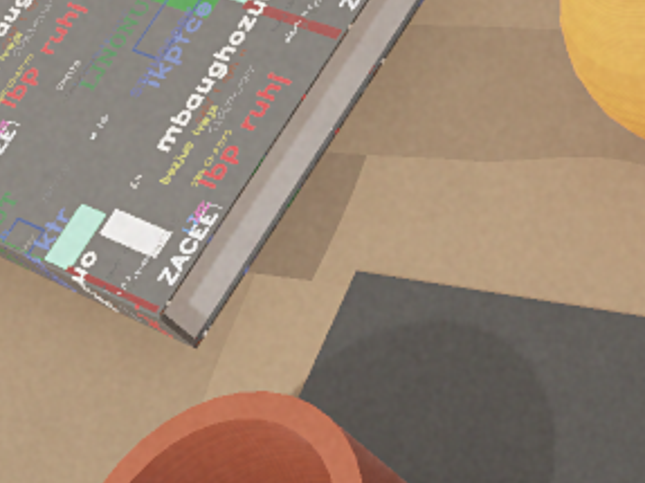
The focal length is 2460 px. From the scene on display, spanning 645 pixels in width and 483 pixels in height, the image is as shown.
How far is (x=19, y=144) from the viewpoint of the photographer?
31.32 inches

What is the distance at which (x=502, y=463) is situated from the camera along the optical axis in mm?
653

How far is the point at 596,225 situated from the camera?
678mm

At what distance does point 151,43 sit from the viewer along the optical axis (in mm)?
786

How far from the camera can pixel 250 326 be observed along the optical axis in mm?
729

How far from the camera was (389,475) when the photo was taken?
637 mm

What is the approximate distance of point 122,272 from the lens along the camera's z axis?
0.740 meters
